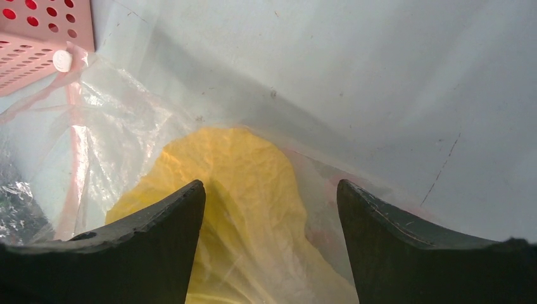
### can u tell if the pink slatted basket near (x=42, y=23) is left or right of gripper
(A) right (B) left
B

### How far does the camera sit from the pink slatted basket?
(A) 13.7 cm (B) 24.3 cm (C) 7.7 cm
B

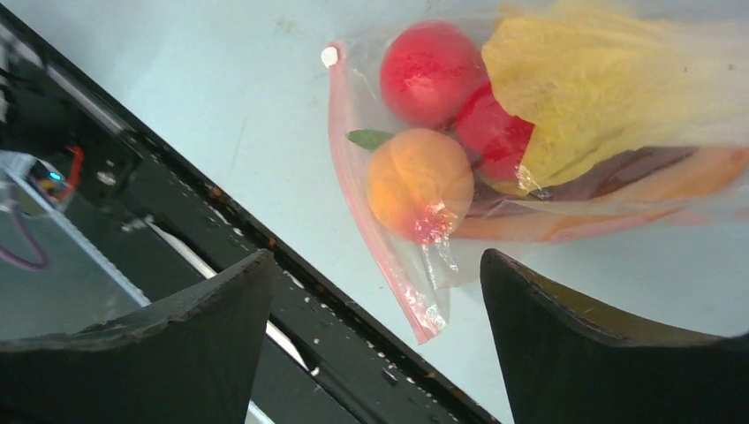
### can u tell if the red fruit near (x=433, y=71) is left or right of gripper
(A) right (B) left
A

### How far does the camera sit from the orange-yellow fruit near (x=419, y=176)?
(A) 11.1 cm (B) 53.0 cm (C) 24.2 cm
C

